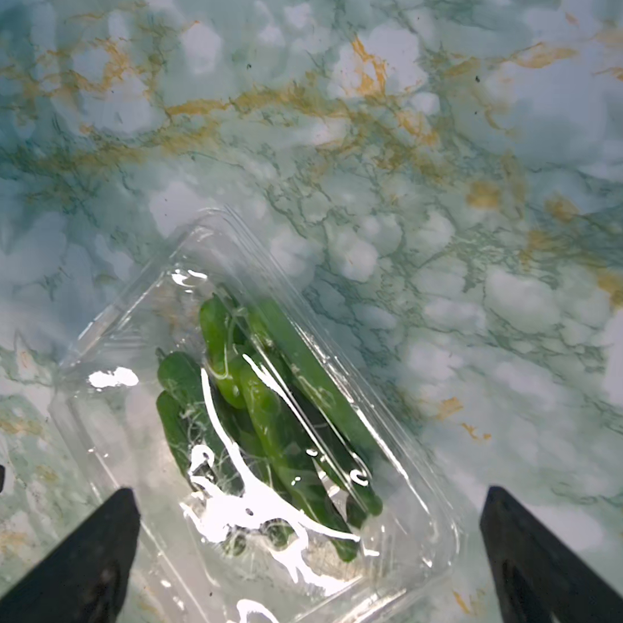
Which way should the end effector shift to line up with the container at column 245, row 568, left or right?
Left.
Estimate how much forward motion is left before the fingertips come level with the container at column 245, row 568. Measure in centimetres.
7.0 cm.
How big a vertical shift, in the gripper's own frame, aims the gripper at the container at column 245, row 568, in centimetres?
Down 14.7 cm.
